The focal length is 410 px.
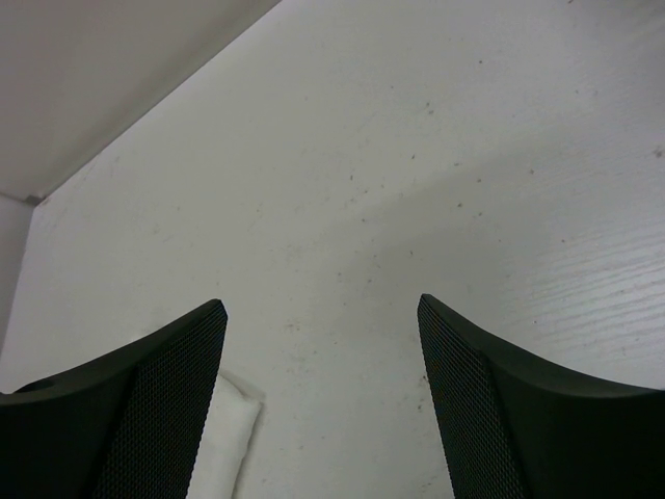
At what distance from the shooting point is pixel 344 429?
265 millimetres

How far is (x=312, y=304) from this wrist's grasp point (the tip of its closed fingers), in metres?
0.162

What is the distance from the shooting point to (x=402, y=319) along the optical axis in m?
0.263

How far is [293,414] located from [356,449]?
0.056m

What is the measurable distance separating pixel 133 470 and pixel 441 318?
0.085m

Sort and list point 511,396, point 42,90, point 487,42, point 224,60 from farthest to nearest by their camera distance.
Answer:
point 42,90 > point 224,60 > point 487,42 > point 511,396

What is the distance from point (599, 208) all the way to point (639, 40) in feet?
0.332

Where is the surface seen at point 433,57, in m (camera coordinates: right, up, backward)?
(0.076, 0.149, -0.308)

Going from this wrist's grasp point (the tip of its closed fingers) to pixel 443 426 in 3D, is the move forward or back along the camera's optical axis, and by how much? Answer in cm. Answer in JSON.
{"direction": "back", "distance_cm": 2.9}

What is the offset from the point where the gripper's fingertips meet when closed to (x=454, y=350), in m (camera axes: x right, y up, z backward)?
(0.036, -0.006, 0.043)

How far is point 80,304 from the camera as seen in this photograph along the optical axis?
540mm

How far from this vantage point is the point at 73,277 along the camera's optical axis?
0.578 m

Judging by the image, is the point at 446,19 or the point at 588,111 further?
the point at 446,19

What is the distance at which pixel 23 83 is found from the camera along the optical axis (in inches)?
21.68

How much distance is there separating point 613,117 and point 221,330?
233 millimetres

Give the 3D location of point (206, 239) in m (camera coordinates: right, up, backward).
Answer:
(-0.129, 0.014, -0.413)

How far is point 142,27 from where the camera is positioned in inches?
19.50

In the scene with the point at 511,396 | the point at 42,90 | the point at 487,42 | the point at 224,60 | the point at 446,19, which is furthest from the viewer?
the point at 42,90

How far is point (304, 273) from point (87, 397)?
0.254 meters

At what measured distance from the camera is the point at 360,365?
27.2 cm

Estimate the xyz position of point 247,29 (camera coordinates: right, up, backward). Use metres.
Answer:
(-0.103, 0.267, -0.485)

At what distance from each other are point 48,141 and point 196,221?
42.2 cm

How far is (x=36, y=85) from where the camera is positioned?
1.826ft

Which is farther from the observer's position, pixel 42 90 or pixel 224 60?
pixel 42 90

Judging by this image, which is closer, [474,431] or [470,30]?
[474,431]

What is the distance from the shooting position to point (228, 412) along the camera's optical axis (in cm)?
32.5

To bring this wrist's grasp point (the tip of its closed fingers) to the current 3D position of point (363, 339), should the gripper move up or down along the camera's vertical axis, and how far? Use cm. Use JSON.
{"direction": "down", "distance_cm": 3.9}
